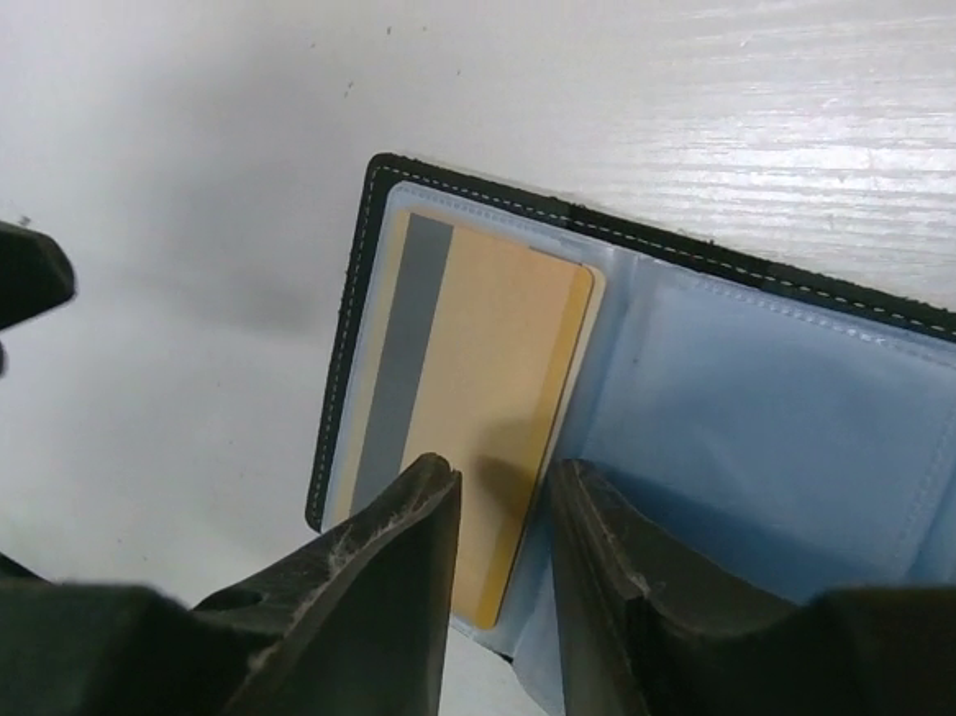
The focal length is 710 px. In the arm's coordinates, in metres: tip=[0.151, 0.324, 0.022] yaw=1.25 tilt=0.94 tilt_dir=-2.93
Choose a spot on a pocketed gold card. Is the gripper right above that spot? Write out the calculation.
Pocketed gold card: pixel (479, 320)
Spot straight below the gripper: (514, 473)
Offset right in the picture ~ -0.009 m
Offset up in the picture ~ 0.033 m
Picture right, in the arm's axes = (cos(yaw), sin(yaw)) = (cos(1.25), sin(1.25)) = (0.315, 0.949)
Picture up, in the arm's axes = (-sin(yaw), cos(yaw)) = (-0.949, 0.315)
Move = offset right * picture right + offset up * picture up = -0.009 * (0.315, 0.949) + 0.033 * (-0.949, 0.315) = (-0.034, 0.002) m
New position = tip + move = (0.151, 0.324) + (-0.034, 0.002) = (0.117, 0.326) m
Distance to move = sqrt((-0.034)**2 + 0.002**2) = 0.034 m
Lined up (within 0.02 m)? 0.034 >= 0.02, so no
